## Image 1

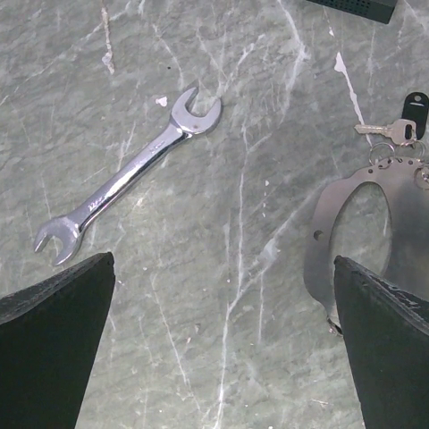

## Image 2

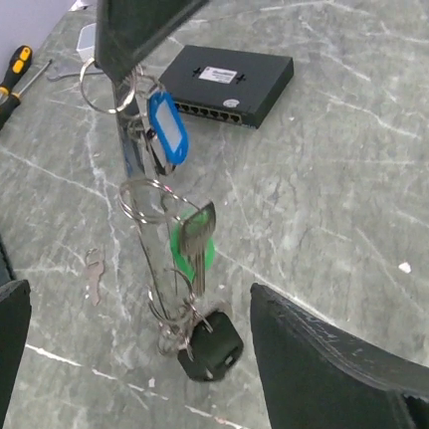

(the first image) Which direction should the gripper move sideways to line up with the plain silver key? right
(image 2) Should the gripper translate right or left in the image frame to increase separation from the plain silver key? right
